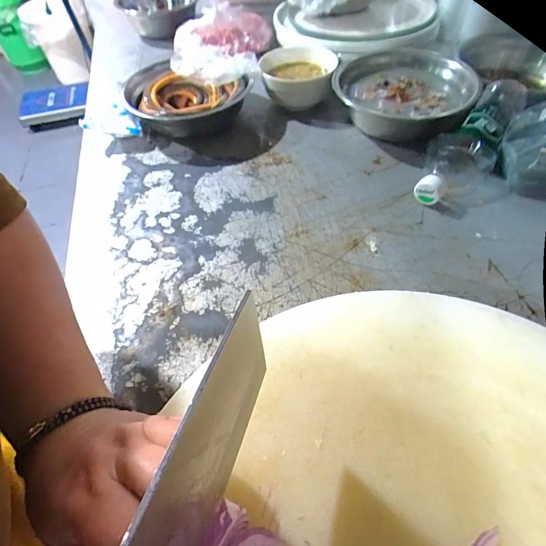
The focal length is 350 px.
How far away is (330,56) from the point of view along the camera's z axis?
600 millimetres

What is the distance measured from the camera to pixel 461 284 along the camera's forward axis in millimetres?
366

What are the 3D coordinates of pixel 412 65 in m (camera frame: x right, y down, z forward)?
(0.225, -0.334, 0.564)

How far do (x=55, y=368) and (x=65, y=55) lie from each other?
259.0cm

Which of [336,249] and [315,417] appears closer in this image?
[315,417]

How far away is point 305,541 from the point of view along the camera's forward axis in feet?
0.697

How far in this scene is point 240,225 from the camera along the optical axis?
43.7 centimetres

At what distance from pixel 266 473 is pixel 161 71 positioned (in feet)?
2.071

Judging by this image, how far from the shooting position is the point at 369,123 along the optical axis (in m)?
0.532

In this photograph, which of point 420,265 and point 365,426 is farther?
point 420,265

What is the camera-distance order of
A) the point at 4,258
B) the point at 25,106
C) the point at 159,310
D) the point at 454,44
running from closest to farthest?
the point at 4,258, the point at 159,310, the point at 454,44, the point at 25,106

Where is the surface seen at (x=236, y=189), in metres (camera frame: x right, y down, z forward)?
(-0.050, -0.114, 0.479)

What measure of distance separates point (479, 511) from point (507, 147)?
41.4cm

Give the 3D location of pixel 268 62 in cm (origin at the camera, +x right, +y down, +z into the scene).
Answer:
(-0.8, -36.6, 60.9)

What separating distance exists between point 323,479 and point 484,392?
135mm

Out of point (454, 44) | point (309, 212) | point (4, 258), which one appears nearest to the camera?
point (4, 258)

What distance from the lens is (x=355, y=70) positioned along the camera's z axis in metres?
0.572

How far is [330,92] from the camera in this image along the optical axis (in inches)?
22.61

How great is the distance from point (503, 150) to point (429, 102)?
13.0cm

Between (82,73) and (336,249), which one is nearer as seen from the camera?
(336,249)

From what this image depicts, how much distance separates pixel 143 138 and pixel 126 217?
16.2 centimetres

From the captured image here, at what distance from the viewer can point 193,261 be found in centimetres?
40.8

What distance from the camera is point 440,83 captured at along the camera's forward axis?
52.5cm
